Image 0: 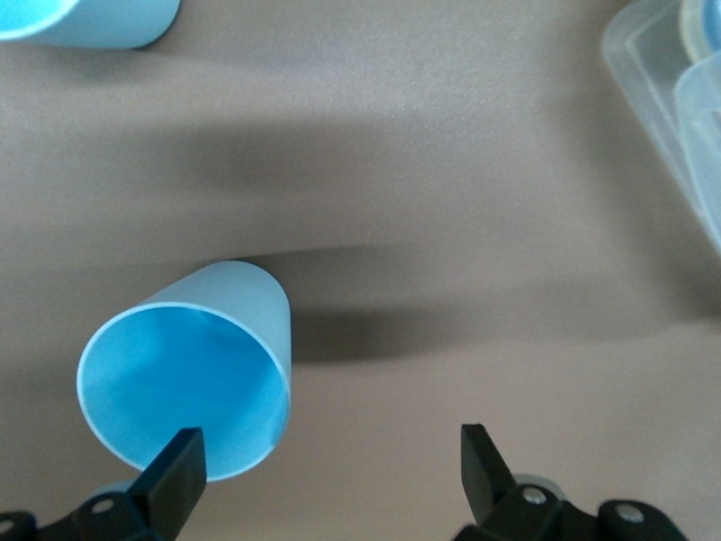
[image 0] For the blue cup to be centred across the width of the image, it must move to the right.
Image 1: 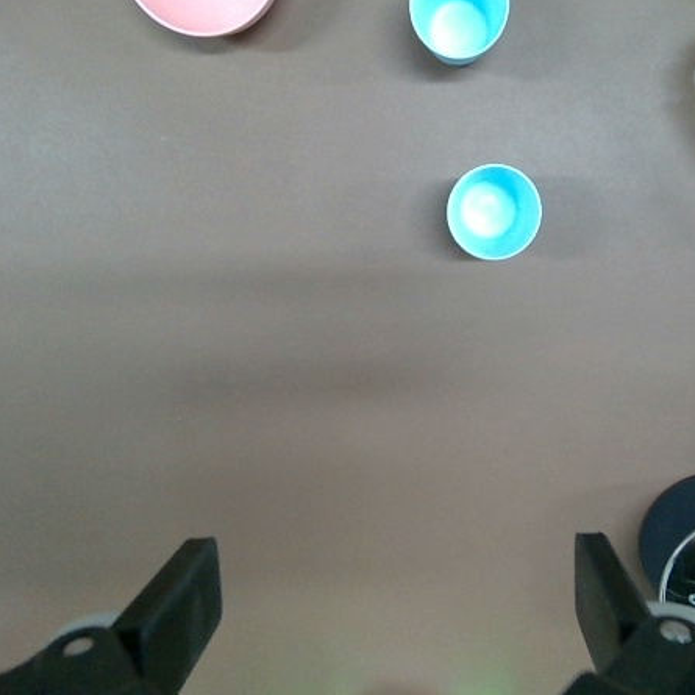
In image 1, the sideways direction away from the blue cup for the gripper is left.
